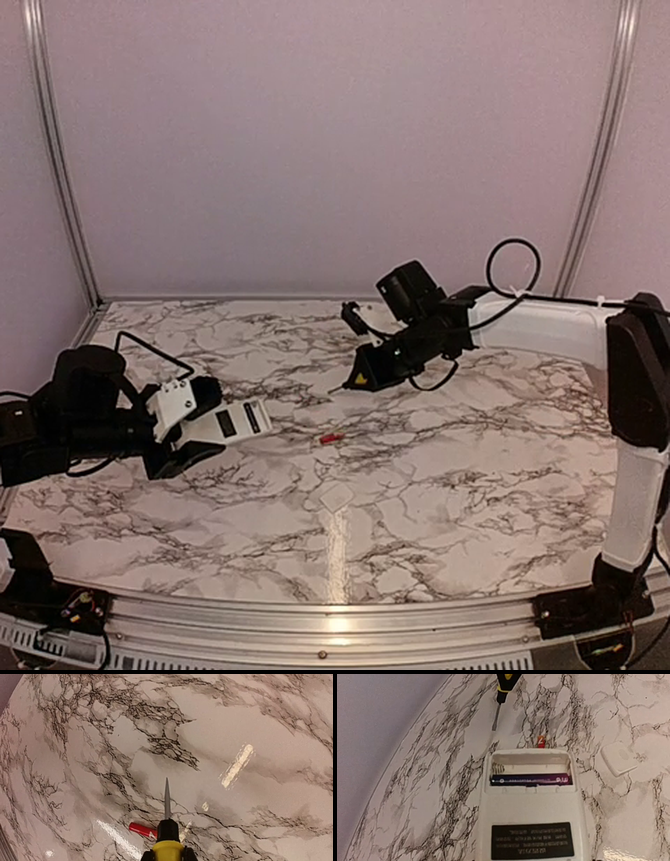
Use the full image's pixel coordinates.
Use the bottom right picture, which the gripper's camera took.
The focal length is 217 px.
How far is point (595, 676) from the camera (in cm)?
38.2
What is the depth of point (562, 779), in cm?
12.0
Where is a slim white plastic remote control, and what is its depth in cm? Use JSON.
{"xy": [531, 858], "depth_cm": 8.7}
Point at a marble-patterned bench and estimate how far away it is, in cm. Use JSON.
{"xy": [656, 691], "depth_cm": 31.5}
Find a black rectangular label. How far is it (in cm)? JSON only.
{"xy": [532, 840], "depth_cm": 9.3}
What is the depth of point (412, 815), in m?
0.366
